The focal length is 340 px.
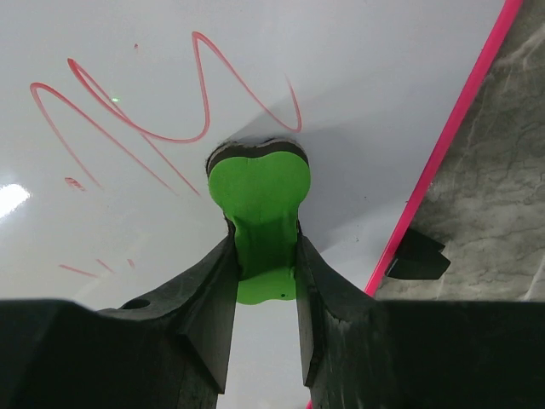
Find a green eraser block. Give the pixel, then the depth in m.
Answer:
(259, 191), 0.120 m

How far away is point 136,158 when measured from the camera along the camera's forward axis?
12.6 cm

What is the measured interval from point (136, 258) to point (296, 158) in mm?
89

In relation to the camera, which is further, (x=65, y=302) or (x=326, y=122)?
(x=326, y=122)

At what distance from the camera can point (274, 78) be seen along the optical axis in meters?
0.117

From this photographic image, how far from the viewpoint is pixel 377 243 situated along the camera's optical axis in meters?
0.167

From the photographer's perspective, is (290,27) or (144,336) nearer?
(144,336)

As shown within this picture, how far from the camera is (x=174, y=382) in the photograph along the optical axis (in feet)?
0.212

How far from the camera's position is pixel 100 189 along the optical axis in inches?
5.17

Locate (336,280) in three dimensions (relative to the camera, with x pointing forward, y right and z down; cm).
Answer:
(9.3, 1.6, 2.2)

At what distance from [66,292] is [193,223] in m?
0.074

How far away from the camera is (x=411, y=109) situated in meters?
0.130

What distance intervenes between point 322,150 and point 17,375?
0.377ft

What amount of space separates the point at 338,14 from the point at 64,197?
0.123 metres

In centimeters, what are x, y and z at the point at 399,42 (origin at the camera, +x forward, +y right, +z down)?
(11.5, 4.2, -5.6)

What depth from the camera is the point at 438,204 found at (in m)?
0.176

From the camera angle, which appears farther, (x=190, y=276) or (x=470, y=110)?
(x=470, y=110)

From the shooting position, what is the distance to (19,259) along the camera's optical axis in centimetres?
14.6
